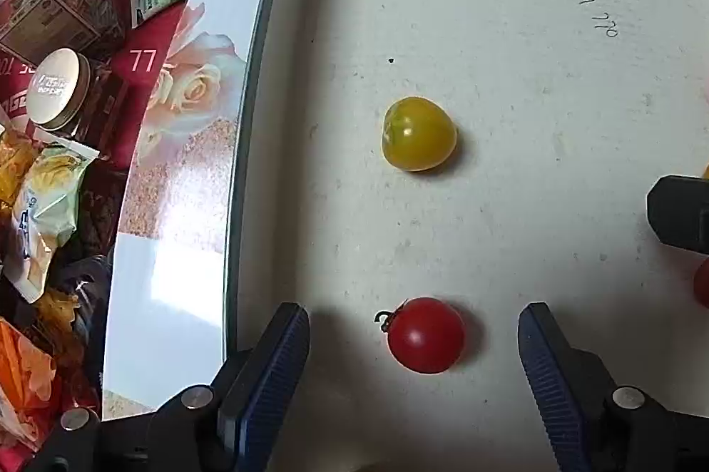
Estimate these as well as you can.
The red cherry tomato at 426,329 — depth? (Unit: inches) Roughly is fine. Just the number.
5
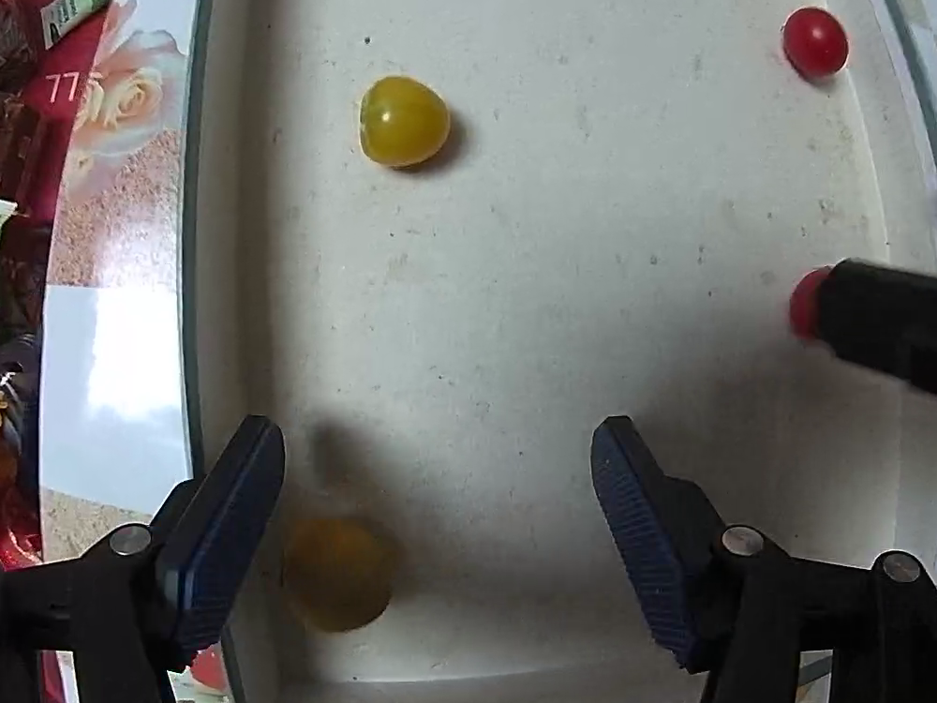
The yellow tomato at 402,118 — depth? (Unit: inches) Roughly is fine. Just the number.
5
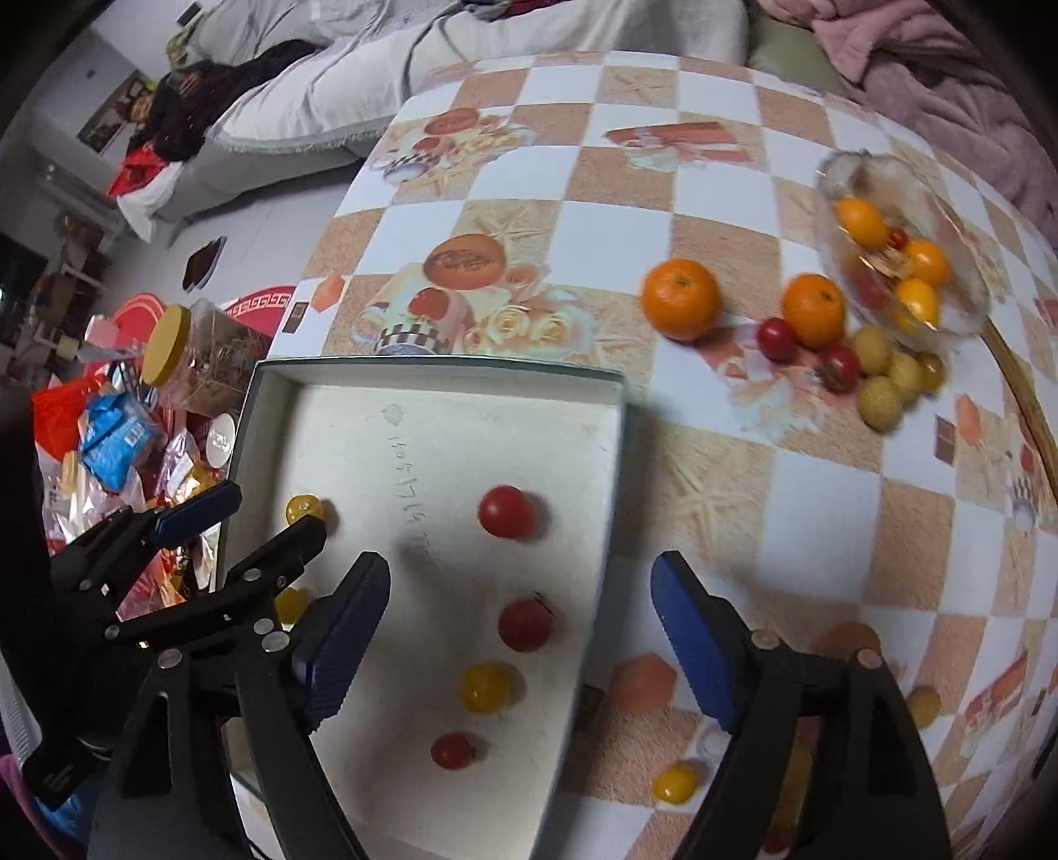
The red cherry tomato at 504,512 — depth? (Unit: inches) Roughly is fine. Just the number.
6
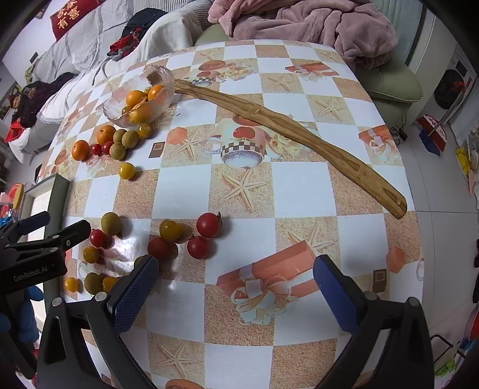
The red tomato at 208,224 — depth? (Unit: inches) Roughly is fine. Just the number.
6
